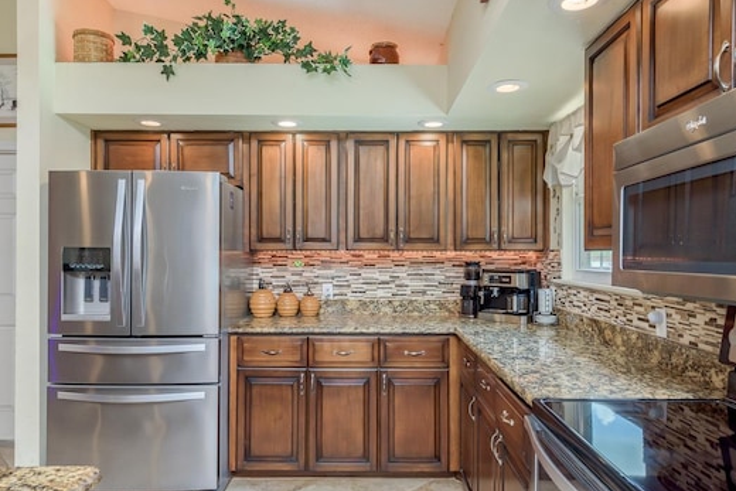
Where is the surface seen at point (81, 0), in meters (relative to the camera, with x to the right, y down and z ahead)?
(-1.82, -1.56, 2.98)

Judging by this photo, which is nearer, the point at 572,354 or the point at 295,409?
the point at 572,354

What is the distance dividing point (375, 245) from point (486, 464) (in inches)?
60.4

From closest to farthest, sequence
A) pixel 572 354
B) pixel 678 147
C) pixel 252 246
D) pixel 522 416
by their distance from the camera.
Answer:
pixel 678 147, pixel 522 416, pixel 572 354, pixel 252 246

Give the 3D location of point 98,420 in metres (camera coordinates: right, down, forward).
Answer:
(-1.45, 0.95, 2.48)

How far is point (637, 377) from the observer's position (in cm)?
160

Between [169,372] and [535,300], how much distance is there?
7.16 feet

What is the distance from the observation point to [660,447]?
998 mm

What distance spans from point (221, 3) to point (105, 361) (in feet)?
7.76

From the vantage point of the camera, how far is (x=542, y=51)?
1.92 m

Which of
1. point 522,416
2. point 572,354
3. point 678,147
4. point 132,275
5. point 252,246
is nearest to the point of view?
point 678,147

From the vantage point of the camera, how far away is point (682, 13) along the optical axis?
129cm

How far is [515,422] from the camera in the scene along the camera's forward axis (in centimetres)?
155

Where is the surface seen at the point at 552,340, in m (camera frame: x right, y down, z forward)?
(0.92, 0.47, 2.28)

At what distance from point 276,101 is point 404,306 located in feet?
5.35

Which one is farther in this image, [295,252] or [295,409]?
[295,252]

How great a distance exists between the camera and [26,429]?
2540 mm

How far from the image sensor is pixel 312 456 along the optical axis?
268 cm

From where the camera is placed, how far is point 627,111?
61.1 inches

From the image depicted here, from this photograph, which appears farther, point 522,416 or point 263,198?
point 263,198

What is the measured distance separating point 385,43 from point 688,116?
7.01 ft

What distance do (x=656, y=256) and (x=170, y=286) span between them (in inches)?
87.9

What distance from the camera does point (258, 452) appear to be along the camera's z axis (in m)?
2.69
